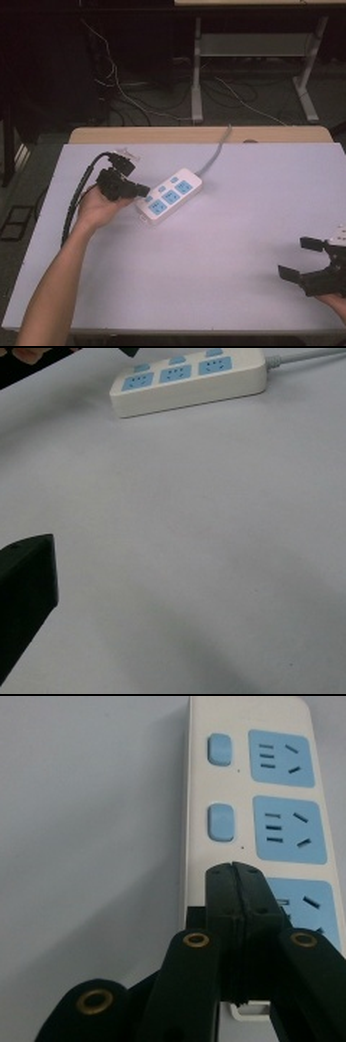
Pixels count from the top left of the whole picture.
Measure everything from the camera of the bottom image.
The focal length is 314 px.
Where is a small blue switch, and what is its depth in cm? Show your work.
Position in the image: (221, 823)
Edges: (208, 822), (234, 822)
Span in pixels = 234 − 208 = 26 px
Real span ≈ 1.2 cm
Depth = focal length × real span / span in pixels = 314 × 1.2 / 26 = 14.5 cm
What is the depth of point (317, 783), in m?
0.163
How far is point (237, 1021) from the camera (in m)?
0.135
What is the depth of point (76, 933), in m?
0.145
